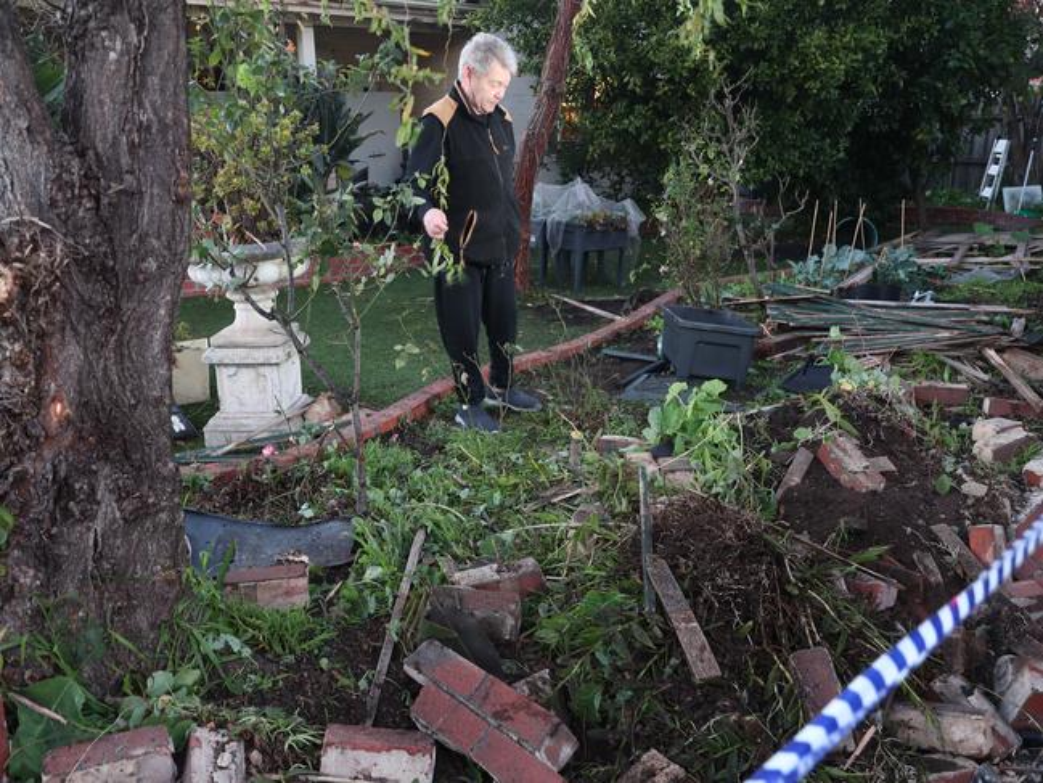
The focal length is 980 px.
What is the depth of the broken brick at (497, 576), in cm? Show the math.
Opposite edges: (451, 584), (541, 569)
Real span ≈ 28.6 cm
Apparent span = √((541 − 451)² + (584 − 569)²) = 91 px
Distance = focal length × real span ÷ apparent span = 980 × 28.6 ÷ 91 = 308.0 cm
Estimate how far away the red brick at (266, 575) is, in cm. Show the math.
Opposite edges: (225, 578), (308, 568)
Real span ≈ 25.0 cm
Apparent span = √((308 − 225)² + (578 − 568)²) = 84 px
Distance = focal length × real span ÷ apparent span = 980 × 25.0 ÷ 84 = 291.7 cm
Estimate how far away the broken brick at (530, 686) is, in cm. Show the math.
Opposite edges: (514, 688), (550, 671)
Real span ≈ 10.6 cm
Apparent span = √((550 − 514)² + (688 − 671)²) = 40 px
Distance = focal length × real span ÷ apparent span = 980 × 10.6 ÷ 40 = 259.7 cm
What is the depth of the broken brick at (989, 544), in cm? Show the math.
Opposite edges: (986, 524), (986, 565)
Real span ≈ 14.9 cm
Apparent span = 565 − 524 = 41 px
Distance = focal length × real span ÷ apparent span = 980 × 14.9 ÷ 41 = 356.1 cm
